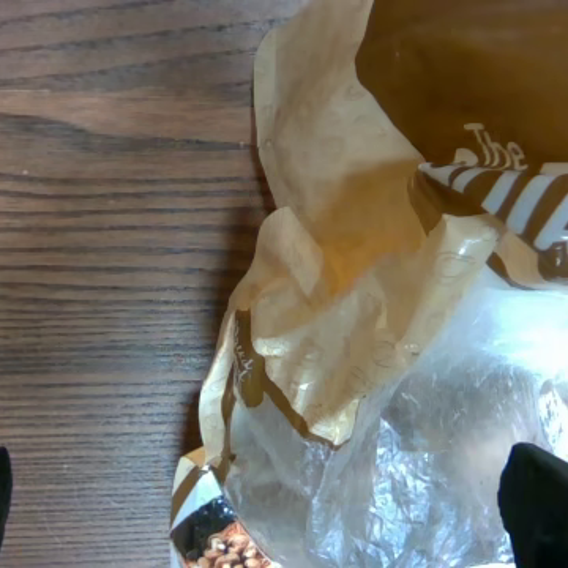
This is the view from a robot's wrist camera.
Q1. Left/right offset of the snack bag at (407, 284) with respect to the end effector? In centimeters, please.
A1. Best guess: 2.7 centimeters right.

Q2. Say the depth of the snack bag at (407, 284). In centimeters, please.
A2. Roughly 8.5 centimeters.

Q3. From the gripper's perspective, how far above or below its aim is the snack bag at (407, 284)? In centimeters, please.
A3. I'd say 3.5 centimeters up.

